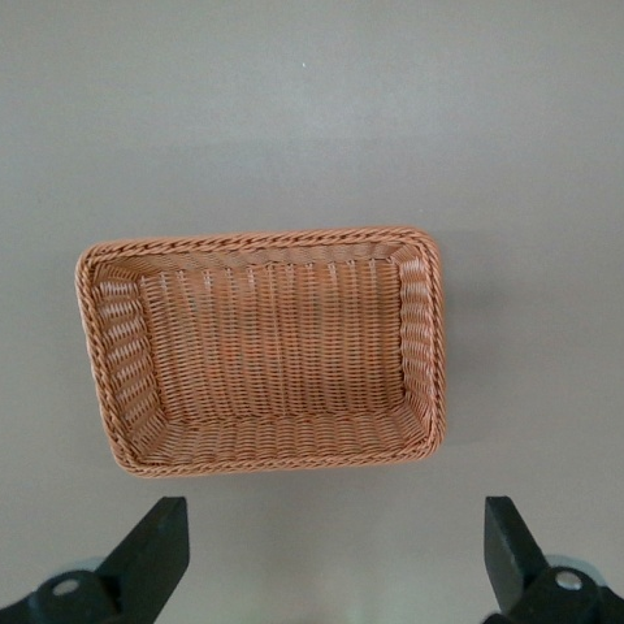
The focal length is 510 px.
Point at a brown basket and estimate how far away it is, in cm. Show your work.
Location: (285, 350)
Opposite edges: (91, 361), (443, 342)
Size in pixels = sqrt((443 - 91)^2 + (361 - 342)^2) = 353 px
Physical size: about 34.5 cm
Distance = focal length * physical size / size in pixels = 510 * 34.5 / 353 = 49.8 cm
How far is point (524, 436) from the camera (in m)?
0.593
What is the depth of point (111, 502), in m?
0.591
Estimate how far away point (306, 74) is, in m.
0.489
